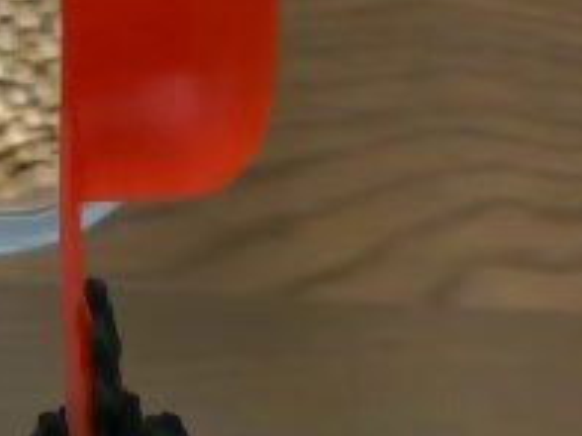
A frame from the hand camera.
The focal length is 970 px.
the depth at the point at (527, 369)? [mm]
Approx. 434 millimetres.
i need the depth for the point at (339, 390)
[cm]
Approx. 38.2 centimetres.
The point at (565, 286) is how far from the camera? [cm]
Approx. 44.3 centimetres.
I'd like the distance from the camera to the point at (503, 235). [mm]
Approx. 422 millimetres.
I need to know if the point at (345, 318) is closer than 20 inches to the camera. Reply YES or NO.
YES.
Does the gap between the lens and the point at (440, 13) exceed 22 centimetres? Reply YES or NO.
YES.
